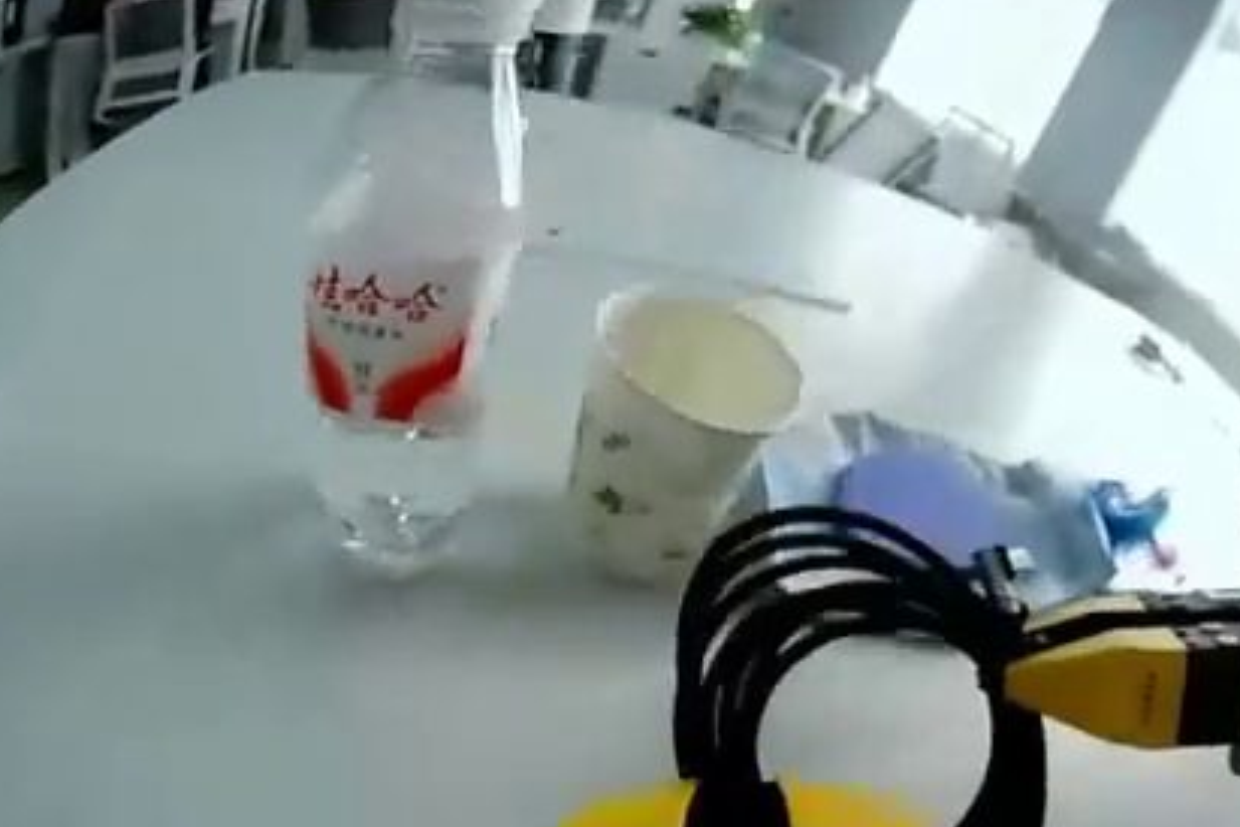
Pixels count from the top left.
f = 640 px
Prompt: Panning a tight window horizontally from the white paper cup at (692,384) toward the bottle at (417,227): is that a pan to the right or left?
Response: Left.

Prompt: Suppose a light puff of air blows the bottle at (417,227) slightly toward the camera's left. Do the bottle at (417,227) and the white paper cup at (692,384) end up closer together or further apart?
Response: Further apart.

